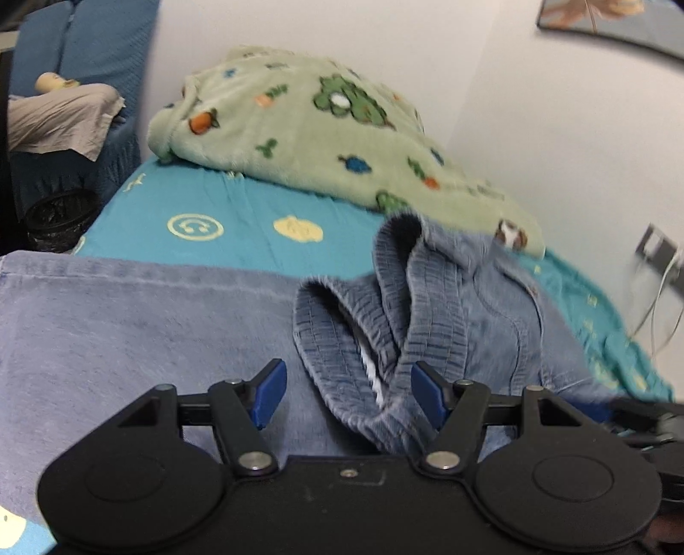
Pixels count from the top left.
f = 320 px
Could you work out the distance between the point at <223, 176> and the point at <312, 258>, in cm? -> 25.9
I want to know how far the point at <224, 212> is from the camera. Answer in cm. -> 39.6
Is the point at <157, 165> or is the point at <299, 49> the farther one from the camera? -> point at <299, 49>
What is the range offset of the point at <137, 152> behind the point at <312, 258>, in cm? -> 45.3
